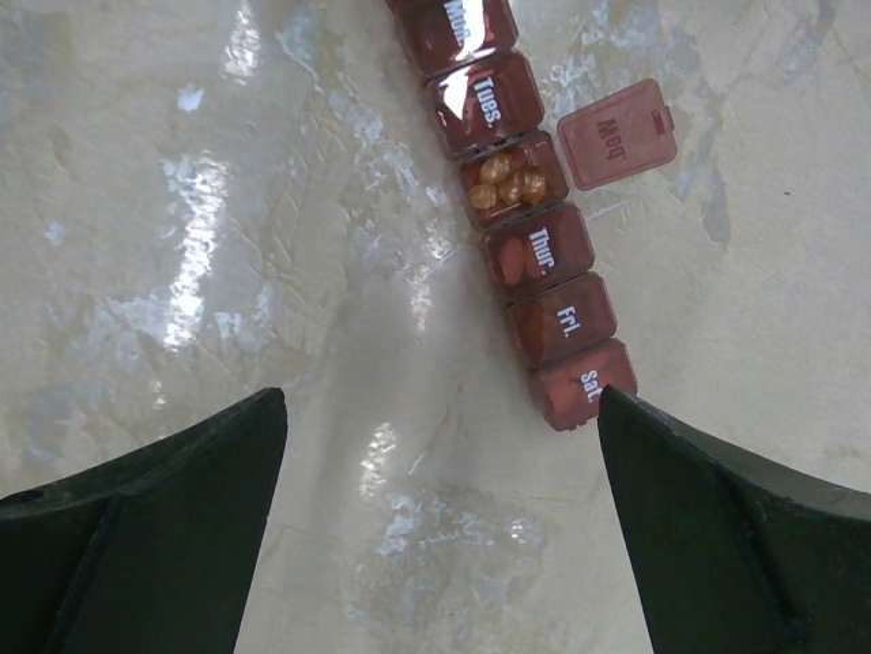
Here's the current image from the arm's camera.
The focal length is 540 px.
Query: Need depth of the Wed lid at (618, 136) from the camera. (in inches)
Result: 7.2 in
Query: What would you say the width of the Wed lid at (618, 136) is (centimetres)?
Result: 3.8 cm
